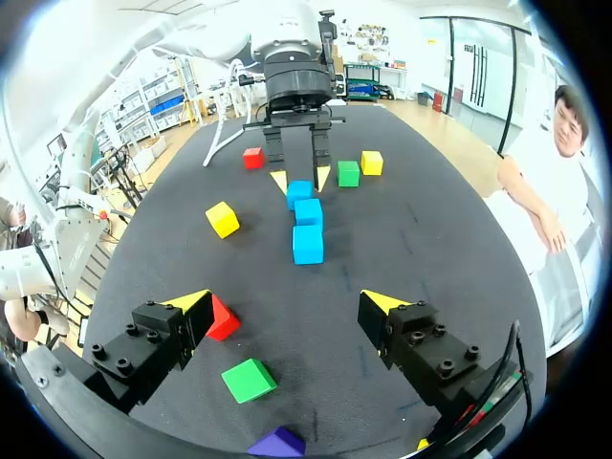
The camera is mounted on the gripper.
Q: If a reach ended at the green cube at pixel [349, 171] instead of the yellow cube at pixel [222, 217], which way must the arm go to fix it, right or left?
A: Left.
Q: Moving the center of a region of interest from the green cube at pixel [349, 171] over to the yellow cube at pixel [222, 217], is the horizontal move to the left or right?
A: Left.
